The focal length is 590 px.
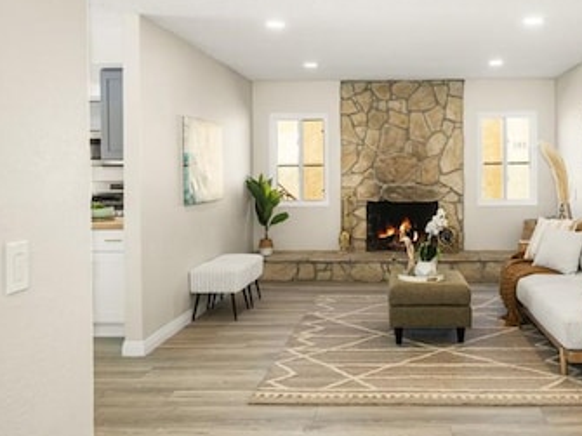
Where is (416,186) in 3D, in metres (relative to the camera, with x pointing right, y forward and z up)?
(1.66, 7.70, 0.41)

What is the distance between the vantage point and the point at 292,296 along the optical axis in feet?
21.7

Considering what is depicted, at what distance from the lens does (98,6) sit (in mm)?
4307

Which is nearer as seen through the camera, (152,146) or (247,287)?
(152,146)

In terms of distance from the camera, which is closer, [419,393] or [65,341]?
[65,341]

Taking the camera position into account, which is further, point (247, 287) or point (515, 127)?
point (515, 127)

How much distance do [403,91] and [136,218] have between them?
430 cm

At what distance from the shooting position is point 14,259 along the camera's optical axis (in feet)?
4.76

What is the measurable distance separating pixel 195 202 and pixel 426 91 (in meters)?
3.62

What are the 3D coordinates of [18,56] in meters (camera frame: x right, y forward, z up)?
(-0.61, 1.44, 0.37)

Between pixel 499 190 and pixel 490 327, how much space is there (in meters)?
3.08

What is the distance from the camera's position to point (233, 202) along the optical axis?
23.0ft

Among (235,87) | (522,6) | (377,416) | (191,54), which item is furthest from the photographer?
(235,87)

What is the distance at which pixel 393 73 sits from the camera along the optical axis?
710cm

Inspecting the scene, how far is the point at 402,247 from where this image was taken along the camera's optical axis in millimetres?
7587

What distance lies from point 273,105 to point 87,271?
640cm

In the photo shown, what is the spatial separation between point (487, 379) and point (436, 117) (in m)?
4.55

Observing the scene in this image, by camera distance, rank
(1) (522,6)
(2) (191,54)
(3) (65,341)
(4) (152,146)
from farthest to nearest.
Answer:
(2) (191,54)
(4) (152,146)
(1) (522,6)
(3) (65,341)

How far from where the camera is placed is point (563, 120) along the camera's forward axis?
6.92 metres

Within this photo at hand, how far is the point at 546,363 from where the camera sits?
3.97 meters

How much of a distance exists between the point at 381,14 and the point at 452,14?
20.9 inches

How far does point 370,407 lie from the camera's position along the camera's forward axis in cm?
343

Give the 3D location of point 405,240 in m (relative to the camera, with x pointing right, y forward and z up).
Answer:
(0.94, 4.79, -0.19)
